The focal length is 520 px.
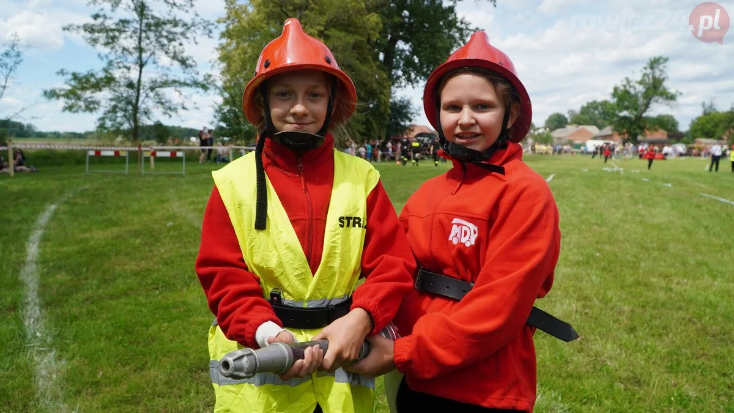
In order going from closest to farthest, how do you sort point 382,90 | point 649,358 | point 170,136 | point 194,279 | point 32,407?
point 32,407, point 649,358, point 194,279, point 170,136, point 382,90

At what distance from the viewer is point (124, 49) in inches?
890

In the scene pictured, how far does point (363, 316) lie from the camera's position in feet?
5.59

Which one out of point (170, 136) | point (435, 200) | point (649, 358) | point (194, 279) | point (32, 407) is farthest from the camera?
point (170, 136)

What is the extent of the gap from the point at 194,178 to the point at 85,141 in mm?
16166

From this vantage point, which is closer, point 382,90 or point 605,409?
point 605,409

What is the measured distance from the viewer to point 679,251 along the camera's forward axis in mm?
8094

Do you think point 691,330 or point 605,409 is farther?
point 691,330

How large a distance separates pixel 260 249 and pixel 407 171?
20.4m

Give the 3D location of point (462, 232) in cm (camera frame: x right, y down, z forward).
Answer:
(34, 9, 183)

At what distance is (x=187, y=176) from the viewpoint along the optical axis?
1722cm

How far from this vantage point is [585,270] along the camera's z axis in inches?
270

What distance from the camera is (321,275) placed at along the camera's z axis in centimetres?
183

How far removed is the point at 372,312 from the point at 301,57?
0.96 m

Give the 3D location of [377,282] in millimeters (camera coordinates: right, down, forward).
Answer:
(37, 261, 1771)

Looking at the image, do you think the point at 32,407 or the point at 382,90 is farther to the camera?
the point at 382,90

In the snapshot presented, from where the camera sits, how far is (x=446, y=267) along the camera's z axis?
74.2 inches

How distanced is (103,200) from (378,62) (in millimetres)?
25763

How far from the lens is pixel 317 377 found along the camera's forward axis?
1.84m

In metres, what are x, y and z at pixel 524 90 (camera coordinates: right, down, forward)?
(0.61, -0.45, 2.00)

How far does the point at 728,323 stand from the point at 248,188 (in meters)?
5.23

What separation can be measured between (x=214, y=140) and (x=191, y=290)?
33131mm

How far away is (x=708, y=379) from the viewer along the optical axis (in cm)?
395
